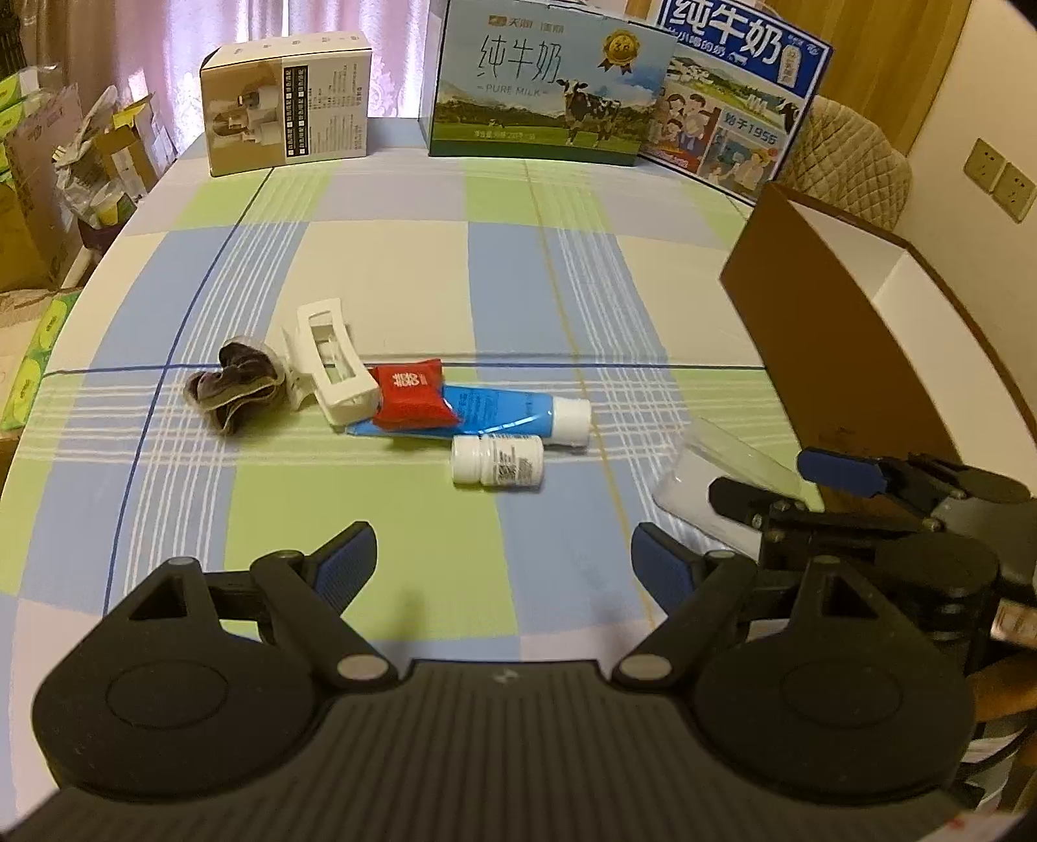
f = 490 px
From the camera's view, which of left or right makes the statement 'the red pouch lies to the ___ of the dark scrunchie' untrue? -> left
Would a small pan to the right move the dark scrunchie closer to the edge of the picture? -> yes
